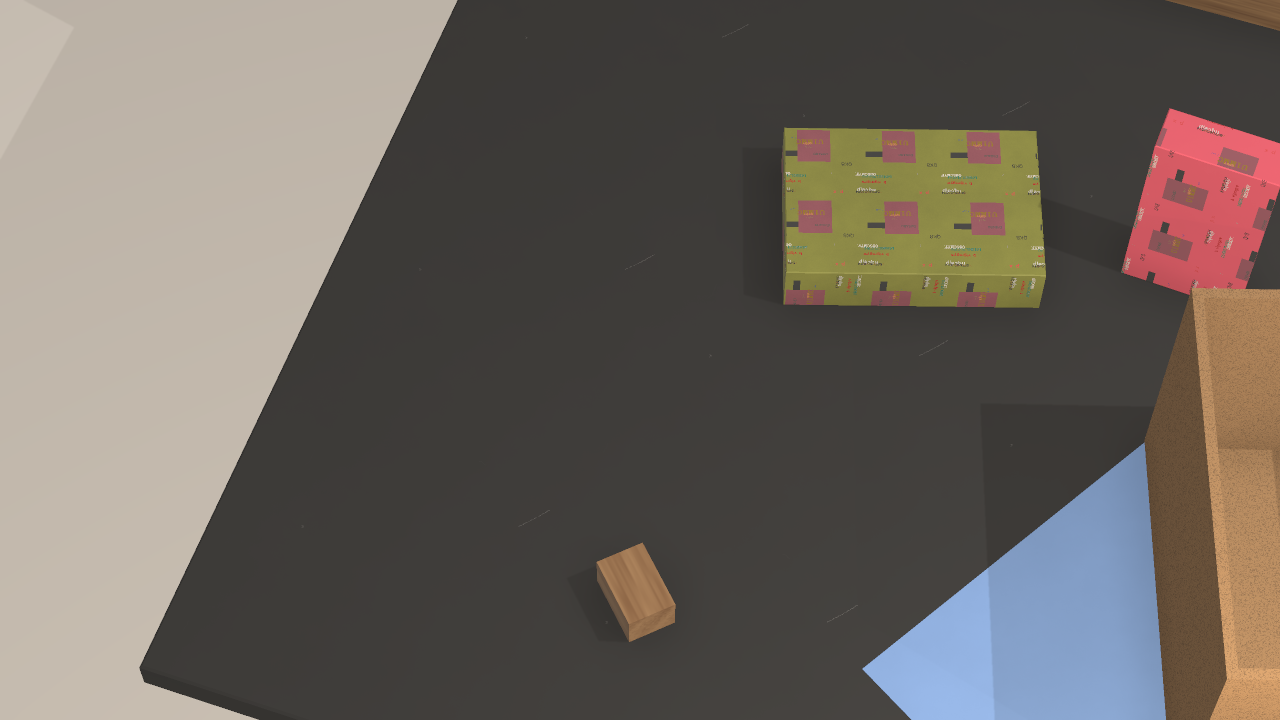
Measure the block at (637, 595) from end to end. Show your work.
Real size: about 6.3 cm
Edge pixels: (617, 554), (655, 630)
Apparent size = sqrt((655 - 617)^2 + (630 - 554)^2) = 85 px
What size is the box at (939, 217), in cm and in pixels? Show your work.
Real size: about 20.3 cm
Edge pixels: (782, 216), (1041, 219)
Apparent size = sqrt((1041 - 782)^2 + (219 - 216)^2) = 259 px
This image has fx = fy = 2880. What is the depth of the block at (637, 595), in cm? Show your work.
Depth = focal length * real size / apparent size = 2880 * 6.3 / 85 = 213.5 cm
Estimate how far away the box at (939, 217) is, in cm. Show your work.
Depth = focal length * real size / apparent size = 2880 * 20.3 / 259 = 225.7 cm
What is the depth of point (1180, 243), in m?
2.225
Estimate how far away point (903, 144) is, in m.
2.293
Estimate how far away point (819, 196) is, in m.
2.268
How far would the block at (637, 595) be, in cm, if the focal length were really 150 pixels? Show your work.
Depth = focal length * real size / apparent size = 150 * 6.3 / 85 = 11.1 cm
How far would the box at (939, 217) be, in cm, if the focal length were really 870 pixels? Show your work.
Depth = focal length * real size / apparent size = 870 * 20.3 / 259 = 68.2 cm
